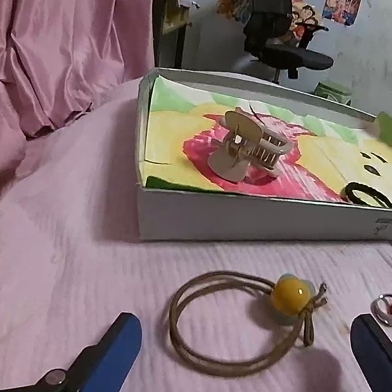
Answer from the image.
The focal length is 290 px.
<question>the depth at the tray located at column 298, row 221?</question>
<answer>Looking through the camera, the tray located at column 298, row 221 is about 16.2 cm away.</answer>
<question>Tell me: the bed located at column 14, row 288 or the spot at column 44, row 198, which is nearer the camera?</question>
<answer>Checking the bed located at column 14, row 288 against the spot at column 44, row 198, the one with less depth is the bed located at column 14, row 288.</answer>
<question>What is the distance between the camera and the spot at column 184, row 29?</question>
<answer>The picture puts the spot at column 184, row 29 at a depth of 176.1 cm.</answer>
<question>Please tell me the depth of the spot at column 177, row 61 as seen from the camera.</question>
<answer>The camera sees the spot at column 177, row 61 at a depth of 191.1 cm.</answer>
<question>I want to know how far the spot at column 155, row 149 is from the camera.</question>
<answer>From where the picture was taken, the spot at column 155, row 149 is about 23.4 cm away.</answer>
